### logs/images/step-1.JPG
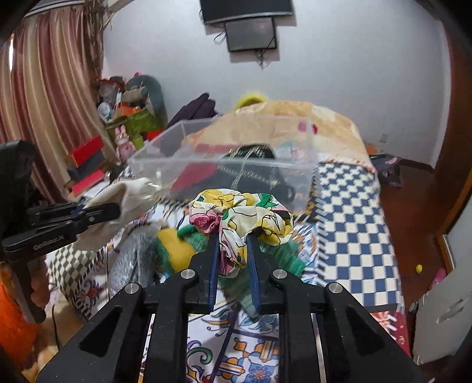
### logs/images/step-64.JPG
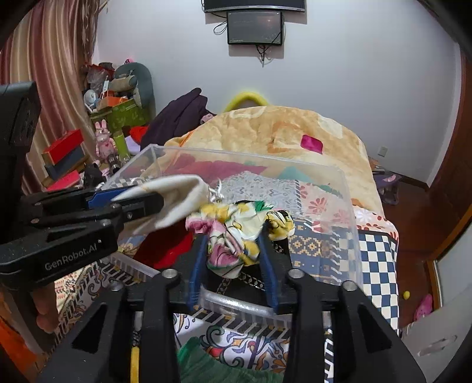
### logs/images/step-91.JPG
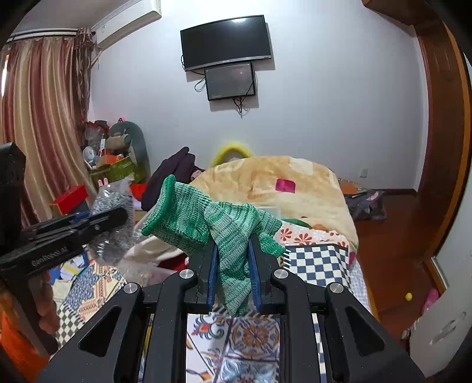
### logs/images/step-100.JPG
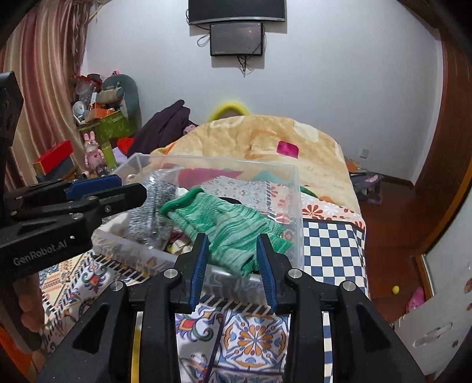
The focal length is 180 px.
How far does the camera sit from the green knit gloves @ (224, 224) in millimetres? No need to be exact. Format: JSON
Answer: {"estimate_mm": 141}
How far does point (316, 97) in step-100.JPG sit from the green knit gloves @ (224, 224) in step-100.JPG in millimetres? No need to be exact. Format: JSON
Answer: {"estimate_mm": 1506}
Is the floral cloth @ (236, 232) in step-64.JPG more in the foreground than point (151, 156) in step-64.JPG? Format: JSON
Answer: {"estimate": true}
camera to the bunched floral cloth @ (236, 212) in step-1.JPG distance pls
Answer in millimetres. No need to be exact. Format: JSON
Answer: {"estimate_mm": 127}
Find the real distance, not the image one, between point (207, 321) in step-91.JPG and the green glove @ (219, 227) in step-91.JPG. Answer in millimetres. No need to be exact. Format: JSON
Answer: {"estimate_mm": 185}
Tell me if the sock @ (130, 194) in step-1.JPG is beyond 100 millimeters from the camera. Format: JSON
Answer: {"estimate": true}
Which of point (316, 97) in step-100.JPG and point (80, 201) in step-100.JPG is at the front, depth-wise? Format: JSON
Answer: {"estimate": "point (80, 201) in step-100.JPG"}
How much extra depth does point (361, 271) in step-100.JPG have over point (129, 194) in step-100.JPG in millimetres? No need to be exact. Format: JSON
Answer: {"estimate_mm": 53}
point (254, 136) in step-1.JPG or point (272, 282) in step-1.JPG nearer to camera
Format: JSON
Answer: {"estimate": "point (272, 282) in step-1.JPG"}
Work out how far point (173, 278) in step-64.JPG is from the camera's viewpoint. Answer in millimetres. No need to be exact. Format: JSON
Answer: {"estimate_mm": 75}
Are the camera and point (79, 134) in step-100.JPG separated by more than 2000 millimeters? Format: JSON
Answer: {"estimate": false}
